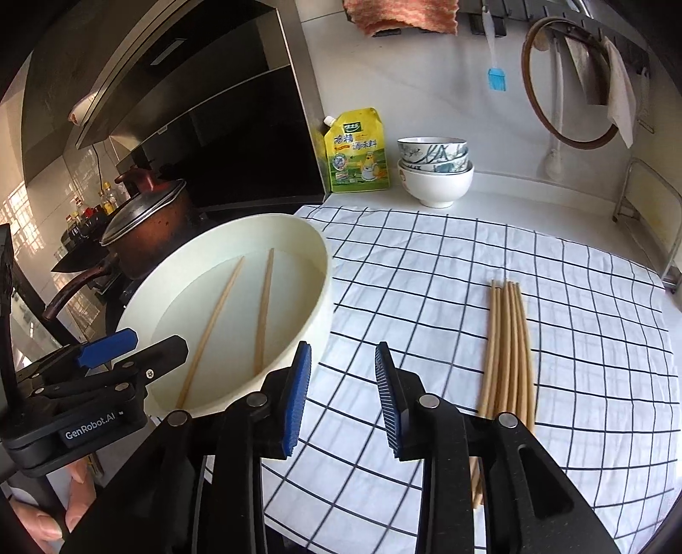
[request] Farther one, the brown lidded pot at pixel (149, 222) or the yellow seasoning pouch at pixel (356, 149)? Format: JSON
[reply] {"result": "yellow seasoning pouch"}
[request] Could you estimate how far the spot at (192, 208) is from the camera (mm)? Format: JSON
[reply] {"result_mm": 397}
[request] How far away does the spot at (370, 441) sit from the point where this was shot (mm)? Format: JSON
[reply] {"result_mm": 185}
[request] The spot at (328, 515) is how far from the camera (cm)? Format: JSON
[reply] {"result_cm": 13.8}
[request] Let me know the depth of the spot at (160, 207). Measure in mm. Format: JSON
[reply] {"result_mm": 312}
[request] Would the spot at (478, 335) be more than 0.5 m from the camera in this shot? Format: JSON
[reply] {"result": false}
